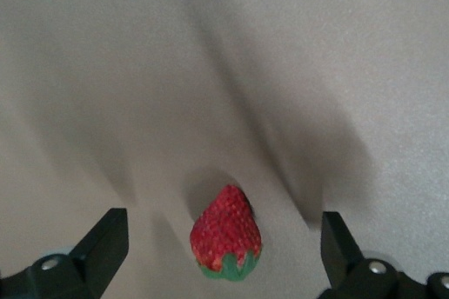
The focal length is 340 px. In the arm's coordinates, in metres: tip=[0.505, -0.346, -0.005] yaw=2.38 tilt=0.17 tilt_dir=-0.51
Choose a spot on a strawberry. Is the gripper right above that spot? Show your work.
Strawberry: pixel (224, 236)
Spot straight below the gripper: (225, 231)
Offset right in the picture: about 0.004 m
Offset up in the picture: about 0.006 m
Picture right, in the arm's axes = (cos(yaw), sin(yaw)) = (cos(2.38), sin(2.38)) = (-0.724, 0.690)
Picture up, in the arm's axes = (-sin(yaw), cos(yaw)) = (-0.690, -0.724)
Move = offset right * picture right + offset up * picture up = 0.004 * (-0.724, 0.690) + 0.006 * (-0.690, -0.724) = (-0.007, -0.002) m
Target = tip + move = (0.505, -0.346) + (-0.007, -0.002) = (0.498, -0.348) m
Distance to move = sqrt((-0.007)^2 + (-0.002)^2) = 0.007 m
Lined up (within 0.02 m)? 0.007 < 0.02, so yes
